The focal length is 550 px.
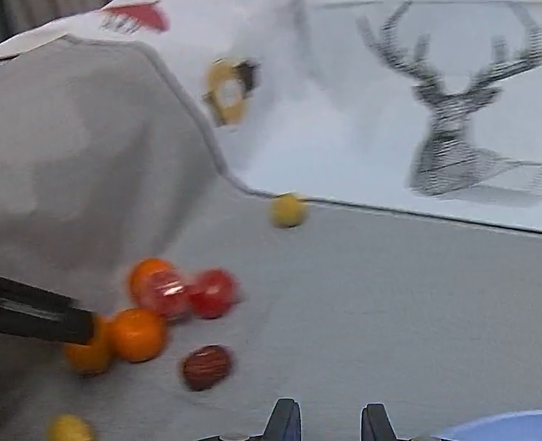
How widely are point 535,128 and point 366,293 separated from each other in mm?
211

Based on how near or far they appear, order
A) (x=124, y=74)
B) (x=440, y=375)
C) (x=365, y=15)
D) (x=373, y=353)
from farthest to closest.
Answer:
(x=365, y=15)
(x=124, y=74)
(x=373, y=353)
(x=440, y=375)

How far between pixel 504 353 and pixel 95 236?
28.1 centimetres

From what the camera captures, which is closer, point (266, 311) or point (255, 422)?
point (255, 422)

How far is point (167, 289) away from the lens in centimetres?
33.8

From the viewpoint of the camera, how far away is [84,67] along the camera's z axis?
389 millimetres

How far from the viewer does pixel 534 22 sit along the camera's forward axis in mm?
419

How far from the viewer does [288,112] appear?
1.766ft

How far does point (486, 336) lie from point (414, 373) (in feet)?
0.162

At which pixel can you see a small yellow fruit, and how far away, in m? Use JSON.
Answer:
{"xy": [70, 432], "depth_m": 0.279}

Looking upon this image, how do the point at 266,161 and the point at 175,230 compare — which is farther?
the point at 266,161

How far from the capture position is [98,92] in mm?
384

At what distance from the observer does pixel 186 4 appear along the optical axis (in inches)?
19.66

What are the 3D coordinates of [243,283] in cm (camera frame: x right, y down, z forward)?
(-1.9, 4.4, 38.3)

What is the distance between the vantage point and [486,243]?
36.0 cm

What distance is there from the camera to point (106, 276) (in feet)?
1.282

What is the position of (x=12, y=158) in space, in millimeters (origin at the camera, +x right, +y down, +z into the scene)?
(-169, -44, 330)

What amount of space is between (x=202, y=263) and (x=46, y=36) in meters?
0.254
